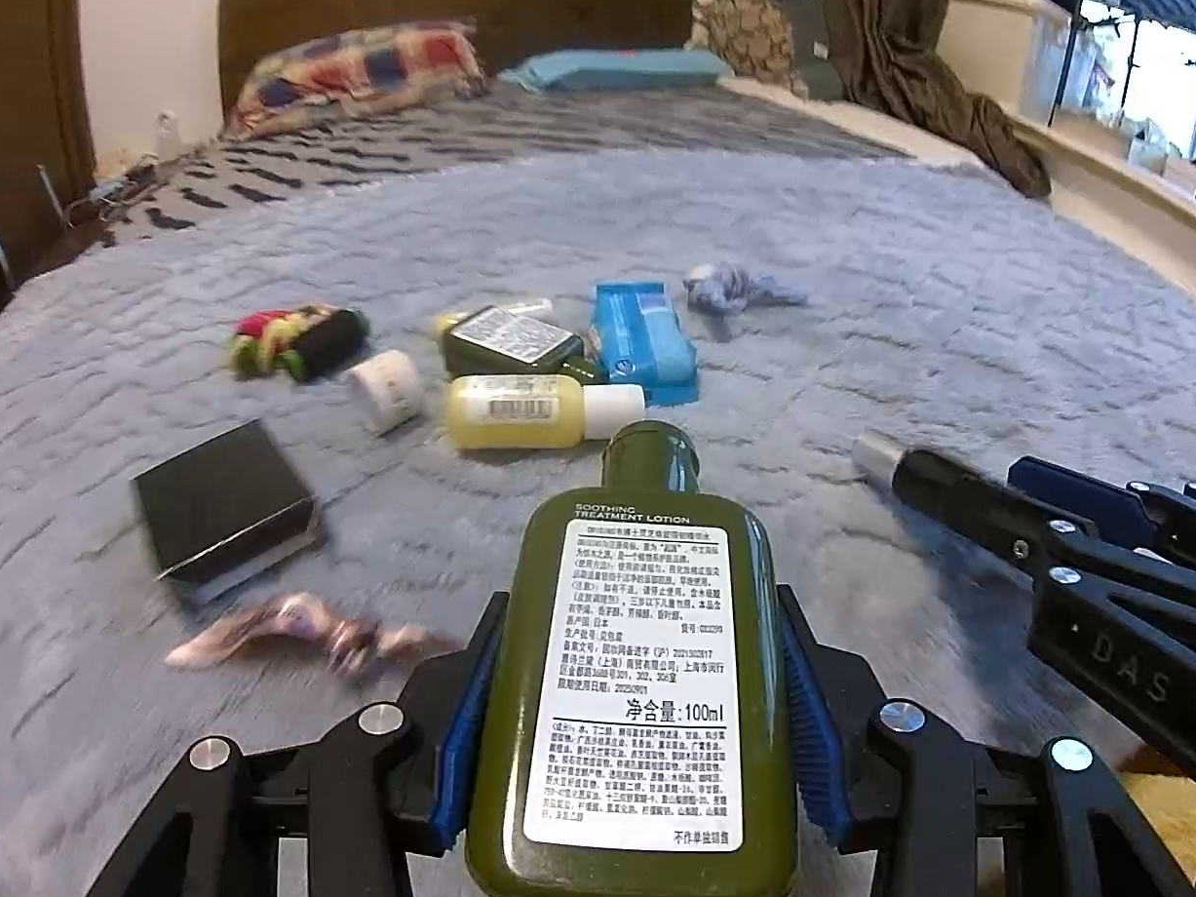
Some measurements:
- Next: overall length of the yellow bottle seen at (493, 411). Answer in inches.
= 3.2
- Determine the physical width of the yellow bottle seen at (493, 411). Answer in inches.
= 1.2
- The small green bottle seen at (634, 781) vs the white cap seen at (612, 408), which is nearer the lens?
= small green bottle
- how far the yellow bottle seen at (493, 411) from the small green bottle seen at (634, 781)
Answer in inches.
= 7.2
